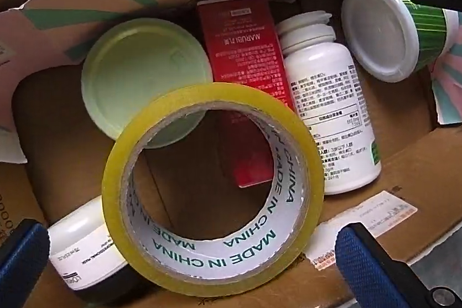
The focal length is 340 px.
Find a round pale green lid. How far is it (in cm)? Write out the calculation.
Location: (143, 59)
Edge pixels: (83, 101), (193, 36)
Span in the image = sqrt((193 - 83)^2 + (101 - 36)^2) = 128 px
Real span ≈ 6.5 cm
Depth = focal length * real span / span in the image = 340 * 6.5 / 128 = 17.3 cm
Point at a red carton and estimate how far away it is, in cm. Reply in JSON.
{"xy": [241, 39], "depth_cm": 17.8}
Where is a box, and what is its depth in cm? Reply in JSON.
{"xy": [441, 169], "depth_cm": 16.7}
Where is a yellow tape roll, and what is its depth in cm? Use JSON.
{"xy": [232, 264], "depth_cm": 15.3}
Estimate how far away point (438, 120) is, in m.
0.210
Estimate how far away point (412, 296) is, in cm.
6.5
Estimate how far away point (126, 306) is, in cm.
17.0
